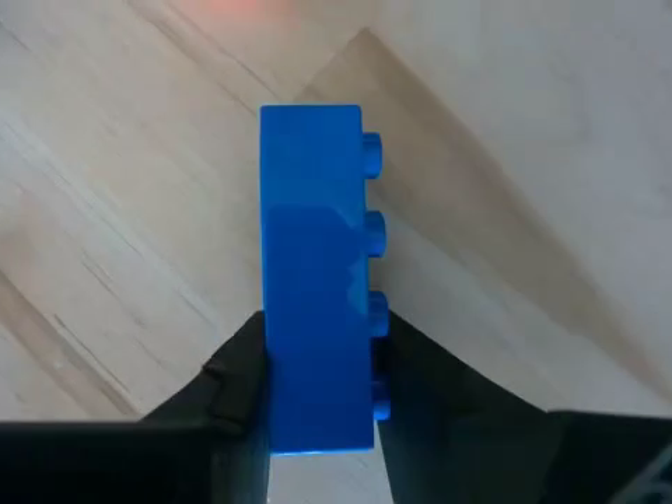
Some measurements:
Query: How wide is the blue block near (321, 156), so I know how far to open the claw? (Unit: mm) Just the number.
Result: 20
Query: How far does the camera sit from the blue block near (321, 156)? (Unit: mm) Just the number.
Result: 88
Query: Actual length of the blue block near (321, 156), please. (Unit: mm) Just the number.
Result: 66
